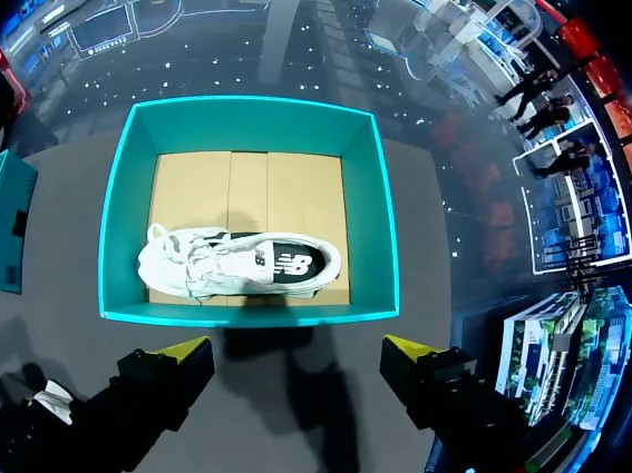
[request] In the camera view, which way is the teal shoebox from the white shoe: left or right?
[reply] Left.
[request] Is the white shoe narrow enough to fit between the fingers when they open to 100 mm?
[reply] Yes.
